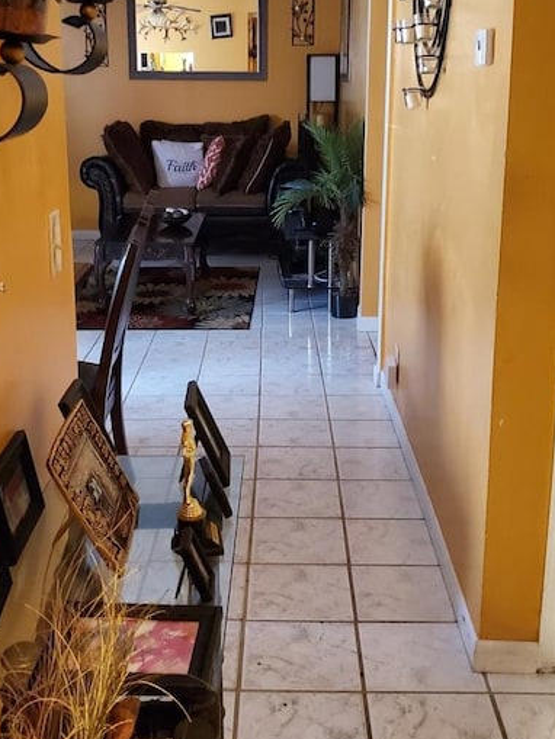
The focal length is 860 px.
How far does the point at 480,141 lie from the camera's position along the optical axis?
2127 mm

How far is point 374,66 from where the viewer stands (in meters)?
4.34

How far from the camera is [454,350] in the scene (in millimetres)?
2504

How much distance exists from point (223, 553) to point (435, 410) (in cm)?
126

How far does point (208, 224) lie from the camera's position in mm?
6450

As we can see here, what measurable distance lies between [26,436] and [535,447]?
1.17 meters

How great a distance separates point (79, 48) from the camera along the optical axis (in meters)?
7.09

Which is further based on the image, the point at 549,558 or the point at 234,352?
the point at 234,352

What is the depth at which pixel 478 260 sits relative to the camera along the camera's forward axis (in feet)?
7.10

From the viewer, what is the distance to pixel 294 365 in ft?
14.3

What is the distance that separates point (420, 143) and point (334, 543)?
1428 mm

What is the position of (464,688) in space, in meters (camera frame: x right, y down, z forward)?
(0.45, 0.76, 2.14)

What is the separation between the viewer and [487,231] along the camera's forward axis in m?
2.07

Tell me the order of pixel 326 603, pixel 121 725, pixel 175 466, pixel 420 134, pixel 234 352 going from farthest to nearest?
pixel 234 352 → pixel 420 134 → pixel 326 603 → pixel 175 466 → pixel 121 725

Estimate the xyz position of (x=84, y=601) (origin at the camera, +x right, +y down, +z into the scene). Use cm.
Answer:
(-30, 36, 140)

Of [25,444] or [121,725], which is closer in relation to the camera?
[121,725]

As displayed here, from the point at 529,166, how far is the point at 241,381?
2403mm

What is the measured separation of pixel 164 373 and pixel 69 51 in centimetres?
430

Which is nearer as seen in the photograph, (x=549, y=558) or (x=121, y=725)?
(x=121, y=725)

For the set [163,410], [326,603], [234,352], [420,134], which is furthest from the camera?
[234,352]

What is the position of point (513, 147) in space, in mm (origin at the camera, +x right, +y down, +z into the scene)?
(523, -492, 1874)

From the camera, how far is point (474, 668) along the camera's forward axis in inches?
87.0

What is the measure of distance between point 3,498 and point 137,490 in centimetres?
49
